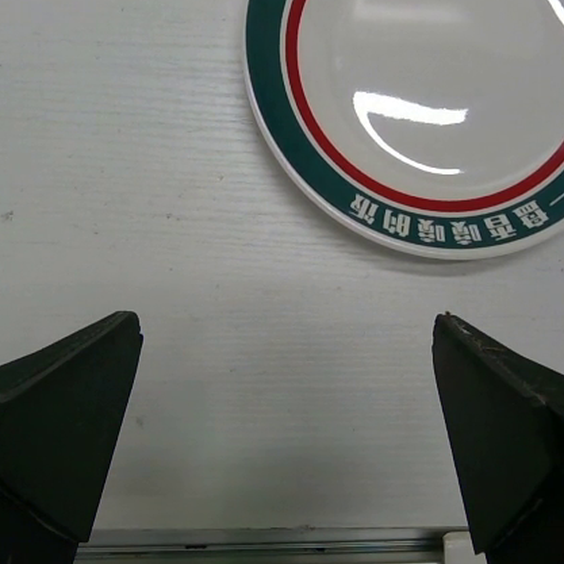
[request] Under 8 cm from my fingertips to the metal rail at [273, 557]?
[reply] no
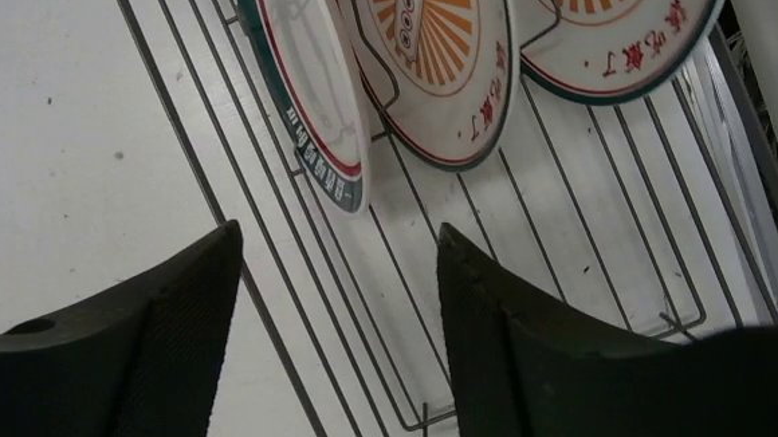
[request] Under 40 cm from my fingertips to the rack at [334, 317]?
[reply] yes
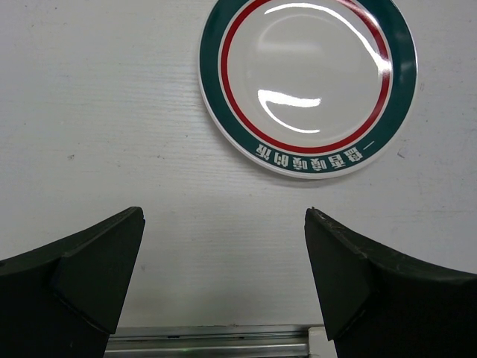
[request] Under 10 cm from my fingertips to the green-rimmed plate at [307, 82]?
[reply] no
